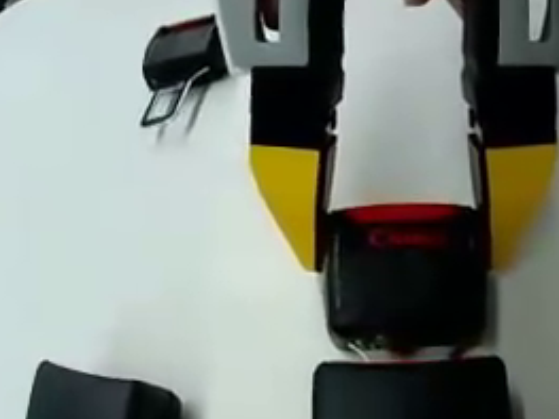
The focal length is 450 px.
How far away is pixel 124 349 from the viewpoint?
0.532ft

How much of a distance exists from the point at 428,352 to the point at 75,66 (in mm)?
326

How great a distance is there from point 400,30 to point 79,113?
0.20 meters

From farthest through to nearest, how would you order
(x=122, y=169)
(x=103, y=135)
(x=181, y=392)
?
(x=103, y=135) → (x=122, y=169) → (x=181, y=392)

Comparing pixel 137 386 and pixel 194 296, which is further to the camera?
pixel 194 296

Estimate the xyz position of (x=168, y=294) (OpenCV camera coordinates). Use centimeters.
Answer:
(-4.4, 3.1, 17.1)

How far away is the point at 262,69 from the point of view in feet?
0.39

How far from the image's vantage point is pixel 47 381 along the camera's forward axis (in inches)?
5.02

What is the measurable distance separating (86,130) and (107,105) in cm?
2.1

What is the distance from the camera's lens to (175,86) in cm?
24.0

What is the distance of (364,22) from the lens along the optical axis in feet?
0.82

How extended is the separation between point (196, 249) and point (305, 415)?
7.9cm

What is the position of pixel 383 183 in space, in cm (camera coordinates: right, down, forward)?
(4.1, -1.0, 17.5)

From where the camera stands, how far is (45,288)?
19.3 cm

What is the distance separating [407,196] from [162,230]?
103 mm

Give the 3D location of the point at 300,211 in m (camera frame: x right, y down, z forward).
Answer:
(0.006, 0.001, 0.135)

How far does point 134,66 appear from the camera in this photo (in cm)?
28.4

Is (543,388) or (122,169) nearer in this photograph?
(543,388)

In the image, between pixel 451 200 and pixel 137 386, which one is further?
pixel 451 200

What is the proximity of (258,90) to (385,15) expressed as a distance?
16.8 cm

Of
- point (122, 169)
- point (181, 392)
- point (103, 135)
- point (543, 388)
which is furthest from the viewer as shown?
point (103, 135)

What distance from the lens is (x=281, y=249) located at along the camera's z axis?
0.17 metres

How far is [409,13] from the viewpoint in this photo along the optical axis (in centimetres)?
24.8
